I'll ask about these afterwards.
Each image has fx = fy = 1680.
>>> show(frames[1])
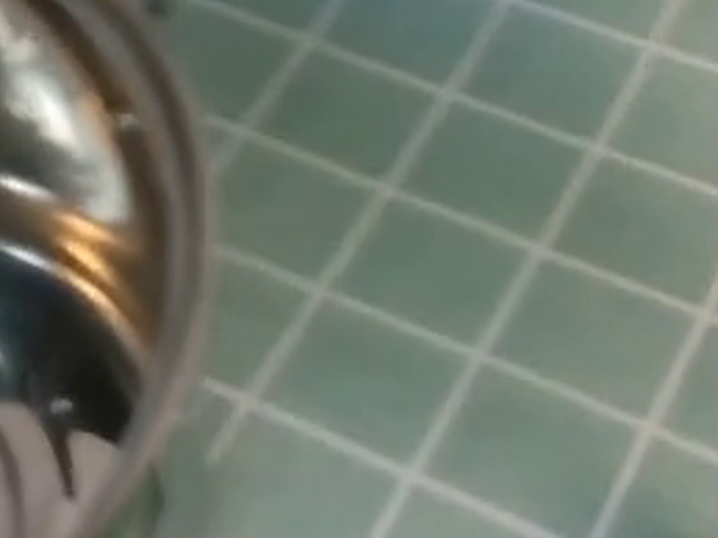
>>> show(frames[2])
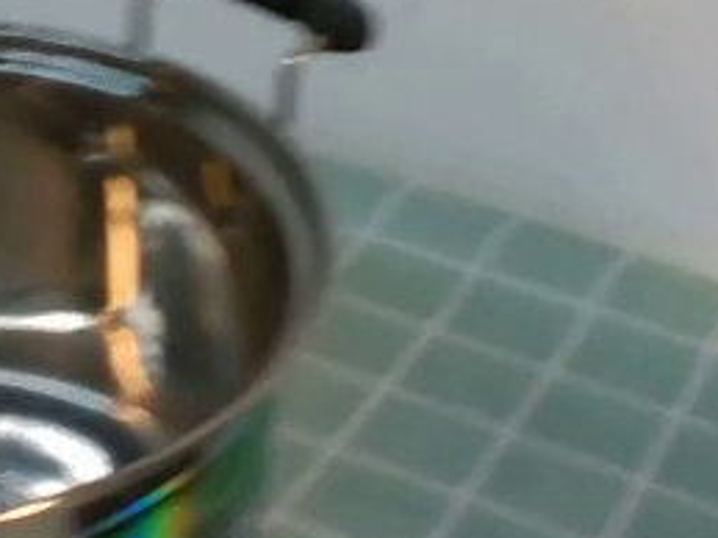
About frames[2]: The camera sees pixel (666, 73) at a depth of 24.9 in.
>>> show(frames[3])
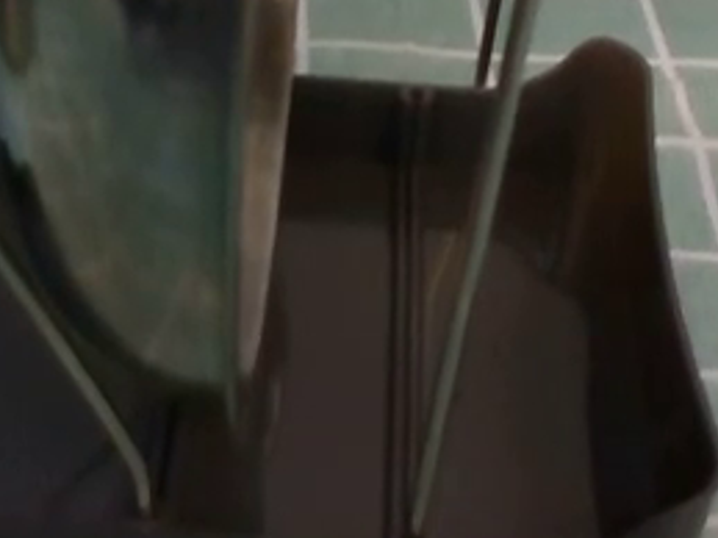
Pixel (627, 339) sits 17.6 in from the camera.
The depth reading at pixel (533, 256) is 18.7 in.
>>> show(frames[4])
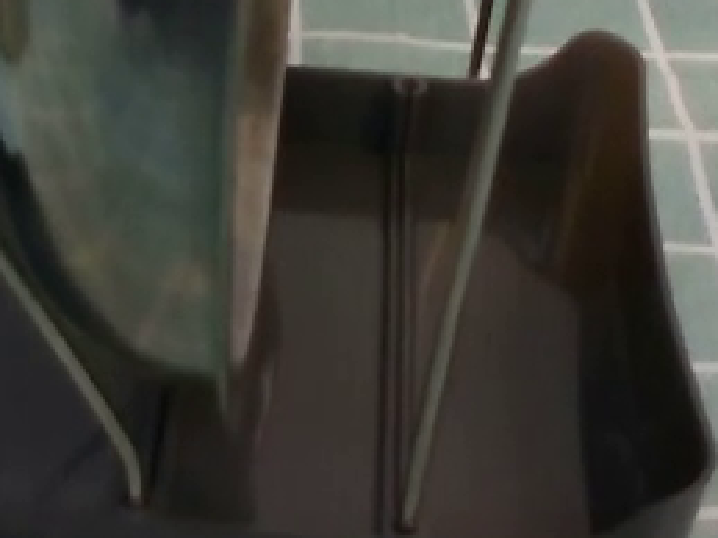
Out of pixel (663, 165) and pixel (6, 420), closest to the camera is pixel (6, 420).
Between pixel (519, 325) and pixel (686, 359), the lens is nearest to pixel (686, 359).
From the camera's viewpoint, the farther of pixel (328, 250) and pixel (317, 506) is pixel (328, 250).
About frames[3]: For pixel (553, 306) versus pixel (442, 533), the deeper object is pixel (553, 306).
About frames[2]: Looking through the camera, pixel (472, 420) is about 21.9 in away.
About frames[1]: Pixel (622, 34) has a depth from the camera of 20.1 in.
